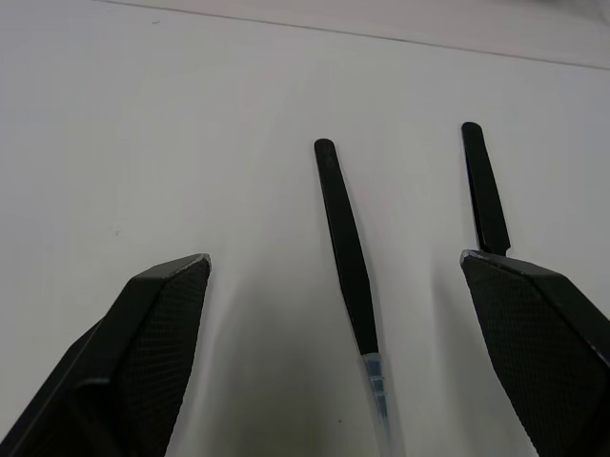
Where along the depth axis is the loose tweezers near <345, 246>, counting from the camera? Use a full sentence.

The camera is separated from the loose tweezers near <345, 246> by 12.8 cm.

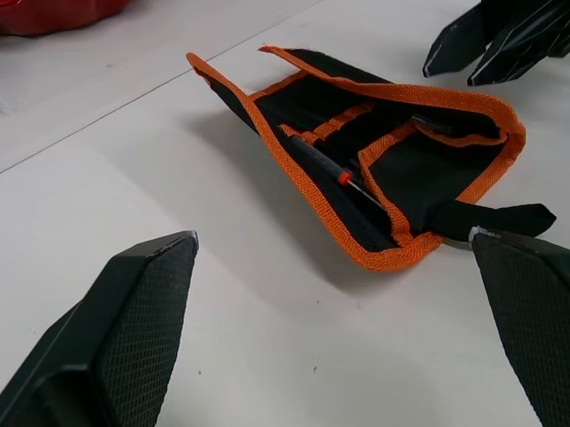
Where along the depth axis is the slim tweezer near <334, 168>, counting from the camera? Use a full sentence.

The camera is separated from the slim tweezer near <334, 168> by 20.3 cm.

